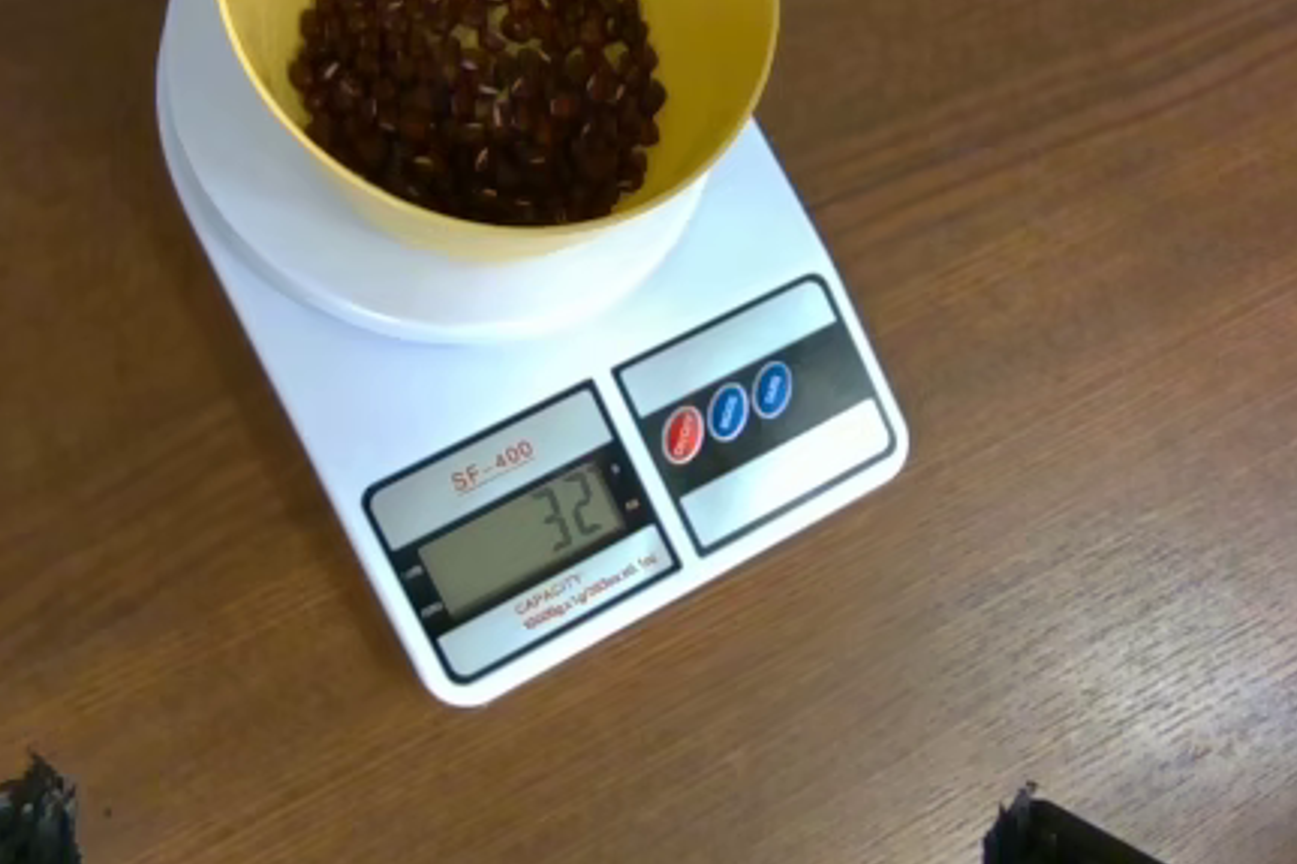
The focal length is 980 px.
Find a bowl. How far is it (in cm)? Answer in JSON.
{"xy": [720, 31], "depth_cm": 22.8}
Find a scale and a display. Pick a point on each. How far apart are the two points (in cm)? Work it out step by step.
Scale: pixel (588, 416), depth ~ 25.7 cm
Display: pixel (540, 528), depth ~ 25.5 cm
Offset in the image plane ~ 3.2 cm
Depth offset = 25.7 - 25.5 = 0.2 cm
Total distance = sqrt(offset in the image plane**2 + depth offset**2) = sqrt(3.2**2 + 0.2**2) = 3.2 cm
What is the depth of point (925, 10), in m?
0.318
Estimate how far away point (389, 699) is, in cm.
26.0
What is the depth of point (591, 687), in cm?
26.9
